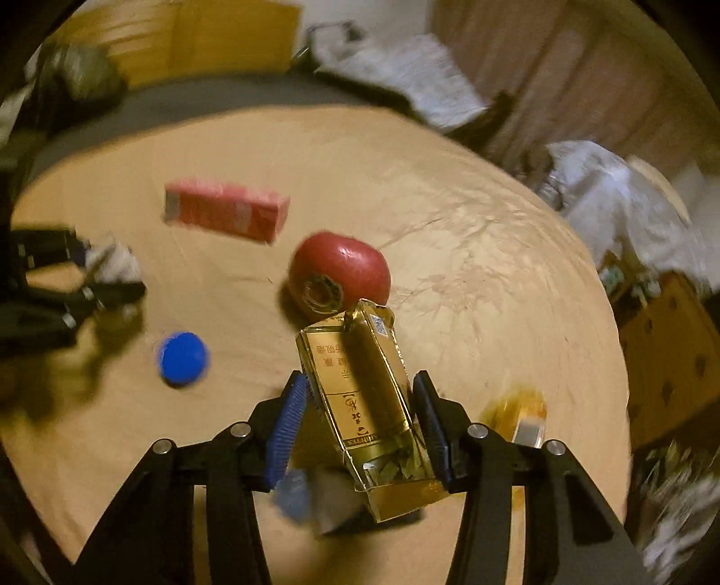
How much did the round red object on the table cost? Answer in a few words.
Can't tell from the photo.
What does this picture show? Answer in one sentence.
A black gripper holds a shiny gold package above a round tan table with a red round object, a blue disc, a red box and other small items, while another gripper reaches in from the left.
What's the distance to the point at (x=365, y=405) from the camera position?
~0.116 m.
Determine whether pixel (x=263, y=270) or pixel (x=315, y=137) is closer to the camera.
Pixel (x=263, y=270).
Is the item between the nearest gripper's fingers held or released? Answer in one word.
Held
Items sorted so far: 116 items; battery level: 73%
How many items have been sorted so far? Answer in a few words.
116 items
